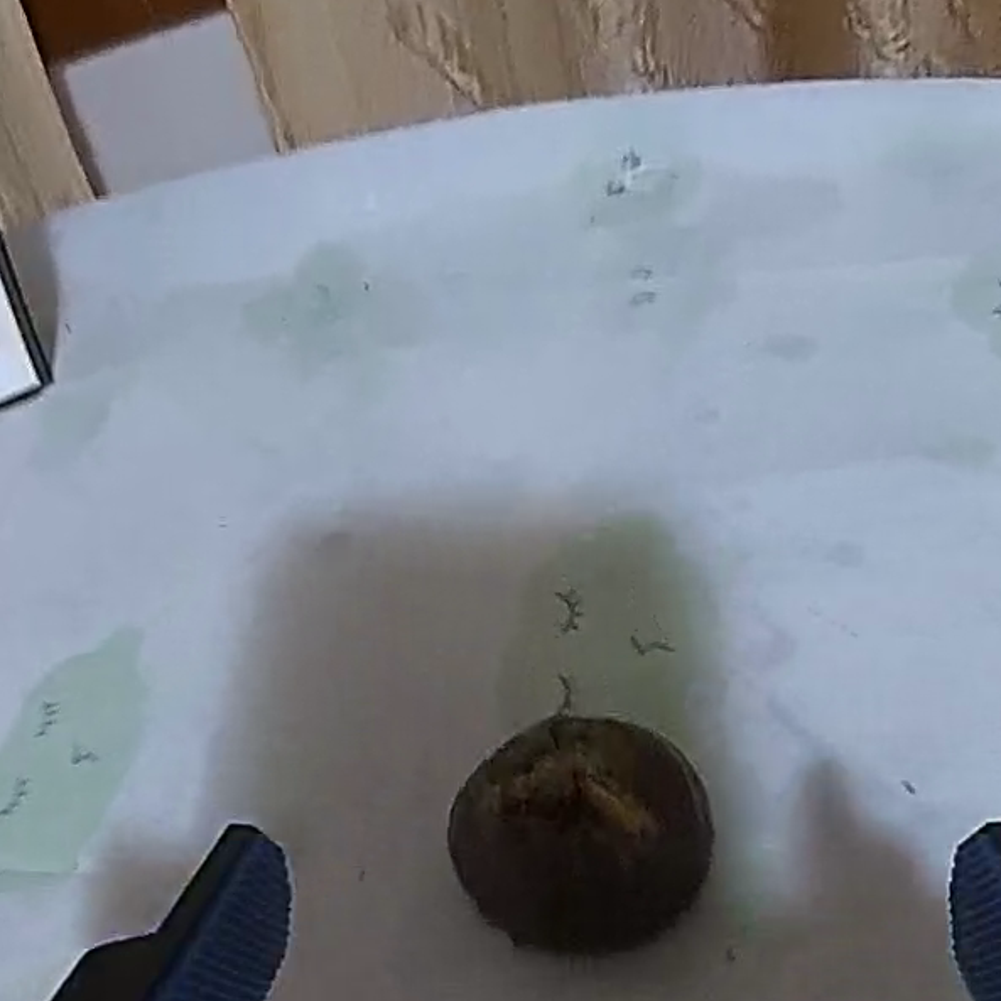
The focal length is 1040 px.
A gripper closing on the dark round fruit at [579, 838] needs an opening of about 4.1 cm.
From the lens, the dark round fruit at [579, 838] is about 14.8 cm away.
